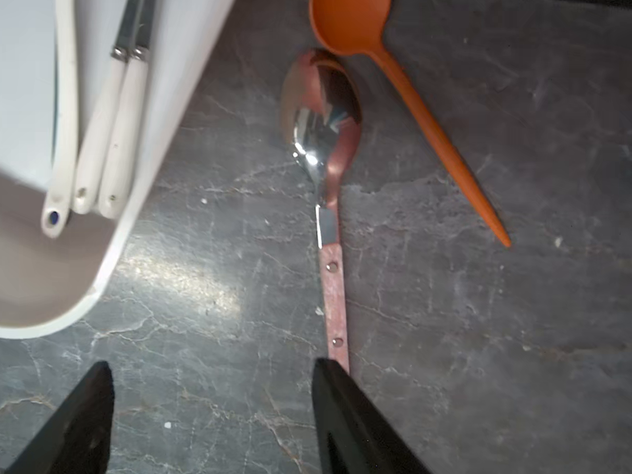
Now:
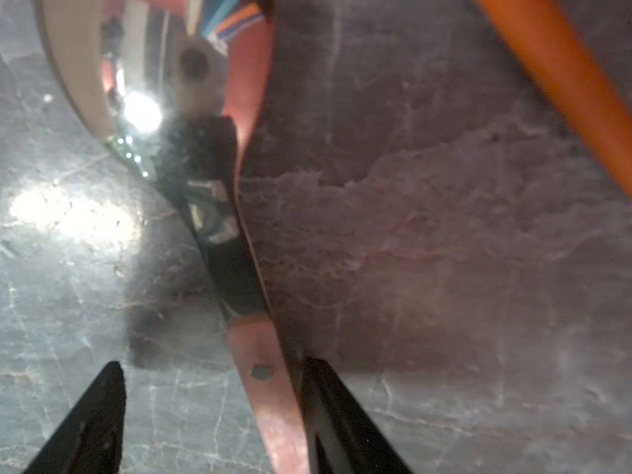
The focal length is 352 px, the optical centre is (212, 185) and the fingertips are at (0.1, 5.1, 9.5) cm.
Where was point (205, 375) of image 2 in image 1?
[294, 280]
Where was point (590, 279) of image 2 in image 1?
[466, 248]
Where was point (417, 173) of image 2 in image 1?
[399, 192]
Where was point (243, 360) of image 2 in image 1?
[325, 261]
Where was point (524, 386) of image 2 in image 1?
[440, 302]
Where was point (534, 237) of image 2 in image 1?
[443, 226]
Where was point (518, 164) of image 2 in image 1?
[437, 194]
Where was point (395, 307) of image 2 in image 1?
[386, 253]
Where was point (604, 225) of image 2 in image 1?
[470, 224]
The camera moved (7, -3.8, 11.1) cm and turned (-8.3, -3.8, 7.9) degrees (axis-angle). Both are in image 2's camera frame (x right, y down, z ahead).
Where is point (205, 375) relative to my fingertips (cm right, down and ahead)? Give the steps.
In image 1: (294, 280)
Lens distortion: small
Corrected for the turn = (294, 280) rotated by (8.3, 3.8, -7.9) degrees = (325, 215)
Shift in y = 215 − 375 = -160 px
Pixels from centre = 215 − 185 = 30 px
Depth = (focal length × move down − pixels from centre × move ahead) / shift = (352 × (-3.8) − 30 × 11.1) / (-160) = (-1337.6 − 333) / (-160) = -1670.6 / (-160) = 10.4 cm
Right of the camera ≈ -0.2 cm
Down from the camera ≈ 5.2 cm
From the fingertips = (right, down, depth) − fingertips = (-0.2, 5.2, 10.4) − (0.1, 5.1, 9.5) = (-0.3, 0.1, 0.9) cm
Would closing now pinch that exact spot? maybe
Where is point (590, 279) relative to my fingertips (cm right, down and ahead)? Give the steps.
In image 1: (466, 248)
Lens distortion: small
Corrected for the turn = (466, 248) rotated by (8.3, 3.8, -7.9) degrees = (504, 160)
Shift in y = 160 − 279 = -119 px
Pixels from centre = 160 − 185 = -25 px
Depth = (focal length × move down − pixels from centre × move ahead) / shift = (352 × (-3.8) − (-25) × 11.1) / (-119) = (-1337.6 − (-277.5)) / (-119) = -1060.1 / (-119) = 8.9 cm
Right of the camera ≈ 9.6 cm
Down from the camera ≈ 2.2 cm
From the fingertips = (right, down, depth) − fingertips = (9.6, 2.2, 8.9) − (0.1, 5.1, 9.5) = (9.5, -2.9, -0.6) cm
Would closing now pinch that exact spot? no
